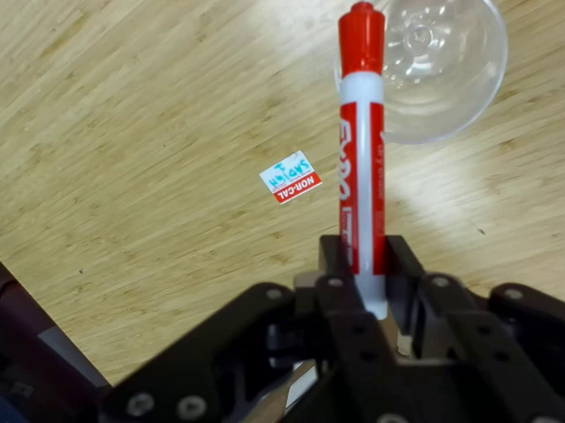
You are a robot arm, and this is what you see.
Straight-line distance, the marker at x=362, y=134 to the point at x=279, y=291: 2.8 inches.
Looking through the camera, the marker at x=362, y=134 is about 6.3 inches away.
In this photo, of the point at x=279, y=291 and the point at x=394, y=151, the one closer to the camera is the point at x=279, y=291.
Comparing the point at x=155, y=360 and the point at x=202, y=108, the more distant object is the point at x=202, y=108.
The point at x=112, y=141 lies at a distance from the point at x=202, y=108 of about 4.6 inches.
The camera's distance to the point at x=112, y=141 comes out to 17.7 inches.
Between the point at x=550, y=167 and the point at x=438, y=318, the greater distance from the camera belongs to the point at x=550, y=167.
